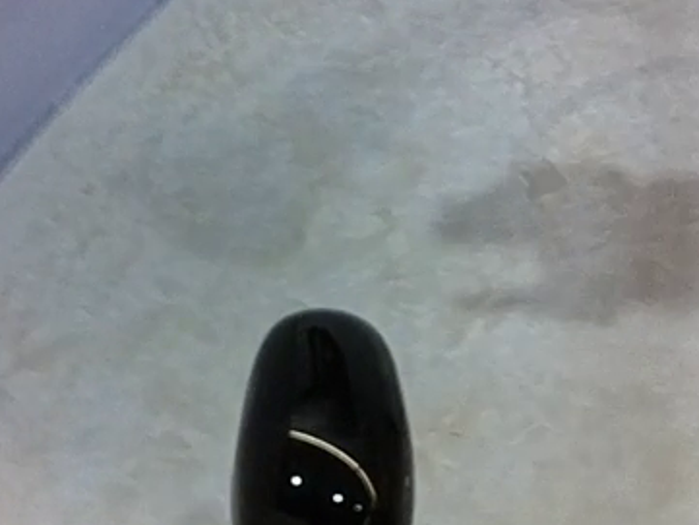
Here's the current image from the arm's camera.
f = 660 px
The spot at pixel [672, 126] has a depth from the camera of 43.0 cm.
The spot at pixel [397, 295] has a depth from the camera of 38.9 cm.
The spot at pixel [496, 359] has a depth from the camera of 34.6 cm.
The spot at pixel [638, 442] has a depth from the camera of 29.5 cm.
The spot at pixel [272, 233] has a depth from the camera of 44.8 cm.
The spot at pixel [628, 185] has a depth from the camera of 40.4 cm.
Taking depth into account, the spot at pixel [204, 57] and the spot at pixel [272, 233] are 29.0 cm apart.
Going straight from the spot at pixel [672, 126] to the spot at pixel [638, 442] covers 24.5 cm.
